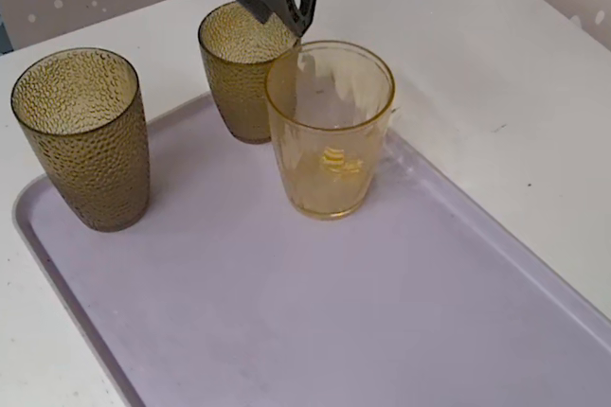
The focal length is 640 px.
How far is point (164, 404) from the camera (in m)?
0.385
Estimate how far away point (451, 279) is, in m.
0.437
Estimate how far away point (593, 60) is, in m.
0.569
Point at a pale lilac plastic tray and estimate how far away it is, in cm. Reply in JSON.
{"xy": [379, 387], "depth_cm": 39.3}
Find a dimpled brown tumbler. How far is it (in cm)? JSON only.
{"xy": [76, 99], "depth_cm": 43.6}
